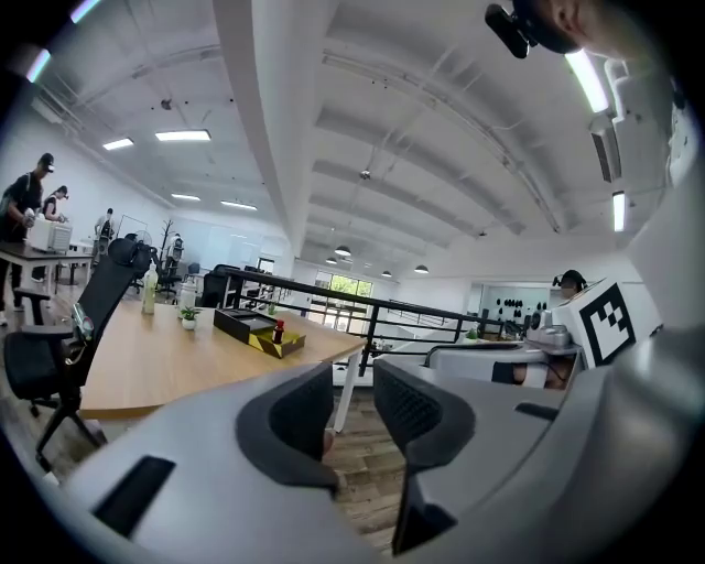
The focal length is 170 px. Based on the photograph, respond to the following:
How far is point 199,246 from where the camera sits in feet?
13.05

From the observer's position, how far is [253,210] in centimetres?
448.2

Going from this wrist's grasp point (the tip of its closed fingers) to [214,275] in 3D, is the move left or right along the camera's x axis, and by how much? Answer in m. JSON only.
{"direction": "left", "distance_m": 1.485}

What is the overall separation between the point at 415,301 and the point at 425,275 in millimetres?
985

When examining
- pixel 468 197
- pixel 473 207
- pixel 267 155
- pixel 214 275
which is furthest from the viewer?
pixel 473 207

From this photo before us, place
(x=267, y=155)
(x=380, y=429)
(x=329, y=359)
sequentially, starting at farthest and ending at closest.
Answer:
(x=267, y=155) → (x=380, y=429) → (x=329, y=359)

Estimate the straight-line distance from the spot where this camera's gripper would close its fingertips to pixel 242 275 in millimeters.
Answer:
1622

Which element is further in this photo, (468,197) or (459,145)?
(468,197)

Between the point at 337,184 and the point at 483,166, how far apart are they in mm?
3159

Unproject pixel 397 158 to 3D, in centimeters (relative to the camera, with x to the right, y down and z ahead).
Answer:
(76.5, -215.7, 243.4)

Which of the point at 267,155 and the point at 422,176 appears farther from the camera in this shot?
the point at 422,176

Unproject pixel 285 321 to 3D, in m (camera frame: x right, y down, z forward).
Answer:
(-0.457, 0.264, 1.077)

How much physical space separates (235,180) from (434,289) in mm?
7264

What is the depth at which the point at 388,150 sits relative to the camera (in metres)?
2.30

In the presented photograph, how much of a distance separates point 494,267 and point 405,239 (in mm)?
3150

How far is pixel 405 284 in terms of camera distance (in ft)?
19.04

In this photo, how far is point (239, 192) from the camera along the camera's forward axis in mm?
4191

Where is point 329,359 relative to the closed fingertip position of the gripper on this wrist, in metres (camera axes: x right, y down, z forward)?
(-0.107, 0.282, 0.571)

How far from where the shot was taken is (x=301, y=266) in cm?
557.9

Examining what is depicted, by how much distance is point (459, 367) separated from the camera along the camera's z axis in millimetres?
116

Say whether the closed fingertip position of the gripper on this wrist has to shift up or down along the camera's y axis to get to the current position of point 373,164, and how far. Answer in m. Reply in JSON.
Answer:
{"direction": "up", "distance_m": 2.421}

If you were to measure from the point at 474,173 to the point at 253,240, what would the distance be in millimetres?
5794

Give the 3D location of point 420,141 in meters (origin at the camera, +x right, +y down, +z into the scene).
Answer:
(1.081, -2.269, 2.089)

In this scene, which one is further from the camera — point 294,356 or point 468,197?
point 468,197

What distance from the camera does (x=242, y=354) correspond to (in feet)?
1.63

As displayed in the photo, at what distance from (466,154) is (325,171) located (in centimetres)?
279.6

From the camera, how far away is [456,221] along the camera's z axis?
4163 millimetres
